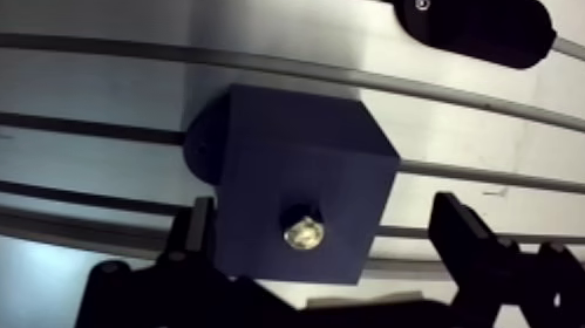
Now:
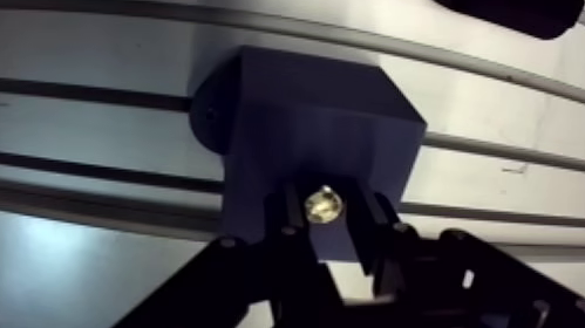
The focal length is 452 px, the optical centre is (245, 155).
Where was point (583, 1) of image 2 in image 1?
[555, 34]
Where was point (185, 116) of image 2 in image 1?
[179, 149]
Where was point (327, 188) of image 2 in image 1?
[308, 218]
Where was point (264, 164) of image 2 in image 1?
[250, 198]
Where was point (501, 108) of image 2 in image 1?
[479, 135]
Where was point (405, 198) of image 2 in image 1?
[385, 222]
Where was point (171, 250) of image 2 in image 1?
hidden
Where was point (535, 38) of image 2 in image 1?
[510, 68]
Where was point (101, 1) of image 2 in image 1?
[98, 42]
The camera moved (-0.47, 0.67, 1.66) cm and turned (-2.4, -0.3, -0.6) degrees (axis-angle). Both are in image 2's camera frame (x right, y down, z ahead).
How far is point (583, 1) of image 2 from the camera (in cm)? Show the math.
Match in image 1: (555, 34)
Lens distortion: too large to triangulate
Estimated depth ≈ 19.1 cm
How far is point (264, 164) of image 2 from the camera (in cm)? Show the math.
Match in image 1: (250, 198)
Lens distortion: small
With the camera's turn undone = (250, 198) rotated by (2.4, 0.3, 0.6) degrees = (252, 179)
Disparity in y = 179 - 164 = 15 px
Pixels from centre = 179 - 155 = 24 px
Depth = (focal length * move down - pixels from centre * move ahead) / disparity = (452 * 0.67 - 24 * 1.66) / 15 = (302.84 - 39.84) / 15 = 263 / 15 = 17.5 cm
